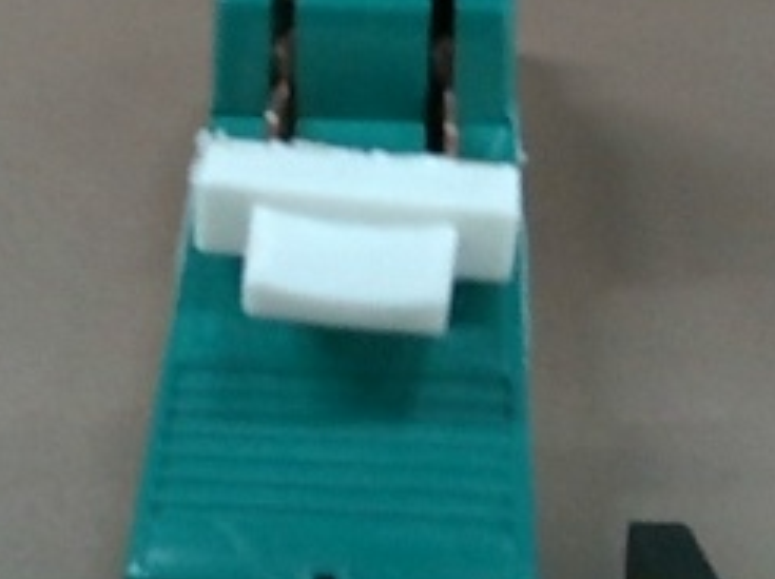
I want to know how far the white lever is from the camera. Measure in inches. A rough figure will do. 5 inches
